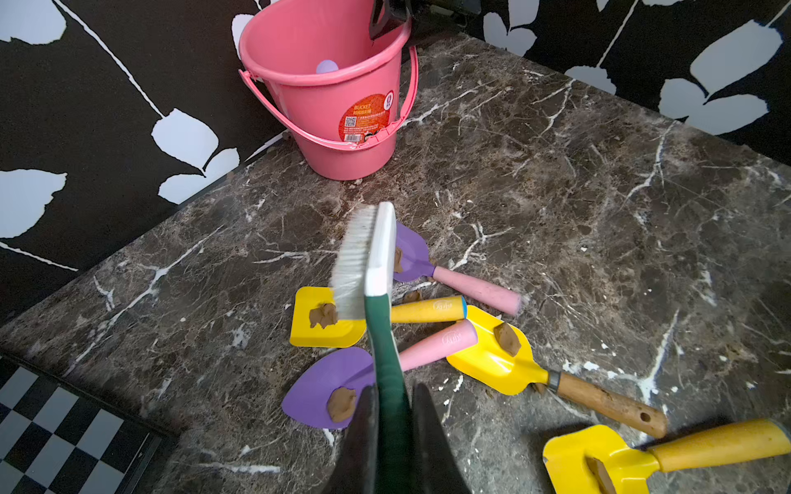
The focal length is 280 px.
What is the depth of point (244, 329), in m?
0.344
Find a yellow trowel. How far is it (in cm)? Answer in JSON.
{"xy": [317, 339], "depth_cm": 32.0}
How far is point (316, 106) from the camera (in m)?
0.322
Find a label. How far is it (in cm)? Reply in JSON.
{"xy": [366, 117], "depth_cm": 34.9}
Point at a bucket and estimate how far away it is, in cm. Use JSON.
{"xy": [325, 98], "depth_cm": 31.3}
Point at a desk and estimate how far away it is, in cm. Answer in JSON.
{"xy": [599, 213], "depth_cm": 39.0}
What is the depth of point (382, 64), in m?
0.310
